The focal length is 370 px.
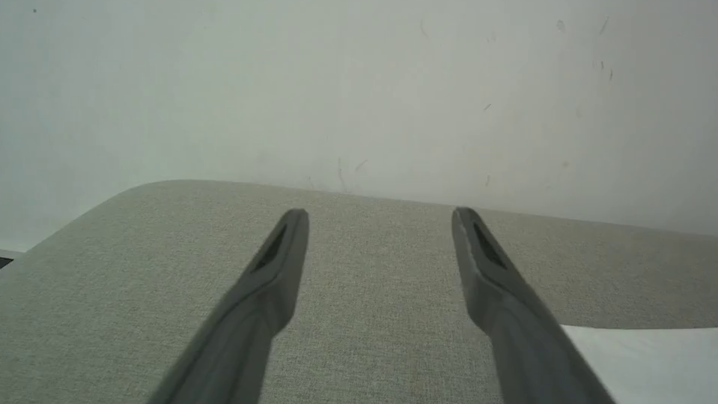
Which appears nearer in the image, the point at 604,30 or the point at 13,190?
the point at 604,30

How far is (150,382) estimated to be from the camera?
0.266 m

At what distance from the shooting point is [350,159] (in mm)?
645

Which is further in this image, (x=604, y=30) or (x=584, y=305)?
(x=604, y=30)

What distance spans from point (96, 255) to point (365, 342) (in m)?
0.291

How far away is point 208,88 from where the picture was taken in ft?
2.030

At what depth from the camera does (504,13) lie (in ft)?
1.632

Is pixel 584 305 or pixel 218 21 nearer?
pixel 584 305

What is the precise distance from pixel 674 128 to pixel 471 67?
1.150 feet

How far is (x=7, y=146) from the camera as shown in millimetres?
733

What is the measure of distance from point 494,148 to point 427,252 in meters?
0.290

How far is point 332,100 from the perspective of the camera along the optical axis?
0.599 meters

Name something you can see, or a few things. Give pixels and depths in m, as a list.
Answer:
- pale wall (396, 40): 0.539 m

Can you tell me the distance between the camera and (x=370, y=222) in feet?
1.501

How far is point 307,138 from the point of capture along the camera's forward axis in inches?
25.09

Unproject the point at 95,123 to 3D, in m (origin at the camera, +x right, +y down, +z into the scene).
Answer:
(-0.467, -0.141, 0.680)

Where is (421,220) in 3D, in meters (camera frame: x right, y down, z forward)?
(0.079, 0.023, 0.467)

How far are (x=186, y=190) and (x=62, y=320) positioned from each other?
0.829 feet
